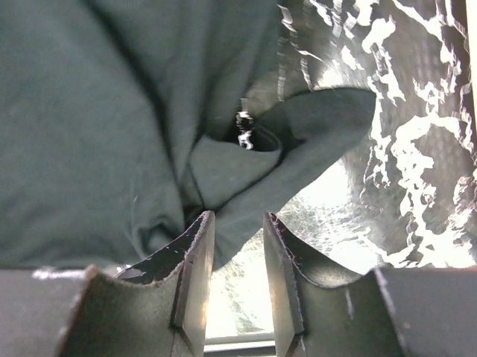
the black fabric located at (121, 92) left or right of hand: Left.
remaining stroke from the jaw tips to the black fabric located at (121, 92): 13 cm.
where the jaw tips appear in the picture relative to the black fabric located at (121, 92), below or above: Below.
